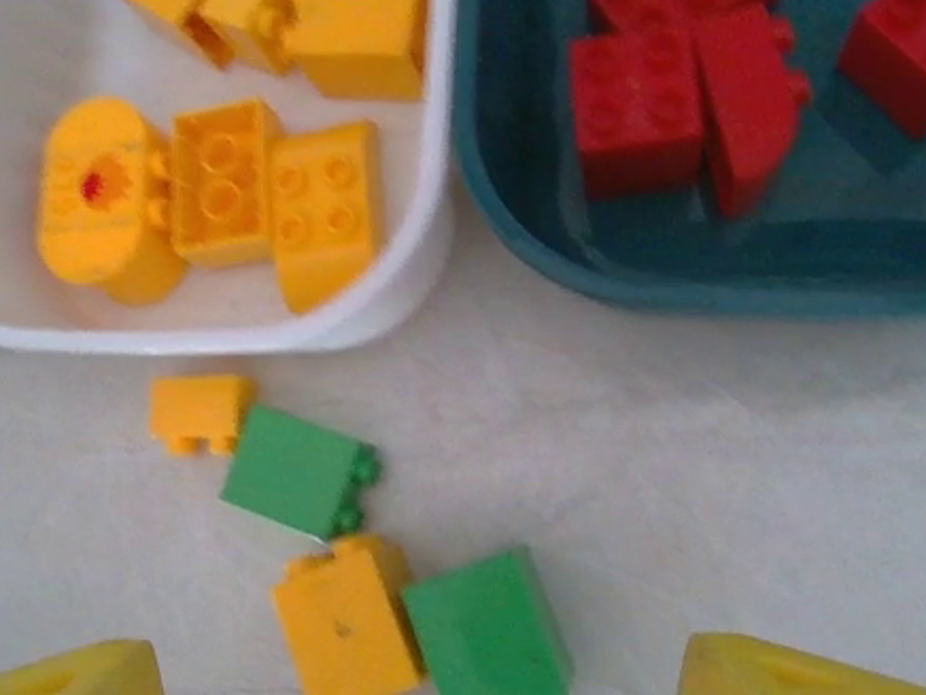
Query: Counting sideways only, which of the green lego at (483, 619) or the yellow brick at (340, 608) sits farther from the left side of the frame?
Result: the green lego
Query: A vertical line sweeps across the photo from right to left. Which does it reach last, the green lego at (483, 619) or the yellow brick at (340, 608)?
Result: the yellow brick
